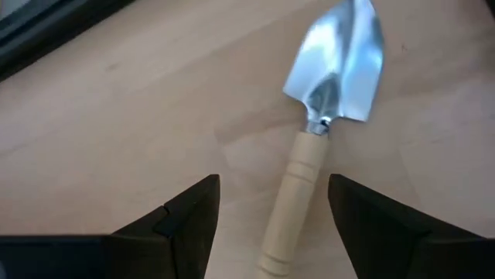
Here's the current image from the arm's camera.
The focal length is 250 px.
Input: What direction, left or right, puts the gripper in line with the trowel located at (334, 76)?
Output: Right.
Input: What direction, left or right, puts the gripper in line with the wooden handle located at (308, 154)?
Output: Right.
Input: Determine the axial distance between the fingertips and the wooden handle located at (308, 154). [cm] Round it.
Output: 3 cm.
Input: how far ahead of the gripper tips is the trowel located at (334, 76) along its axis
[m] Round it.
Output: 0.05 m.
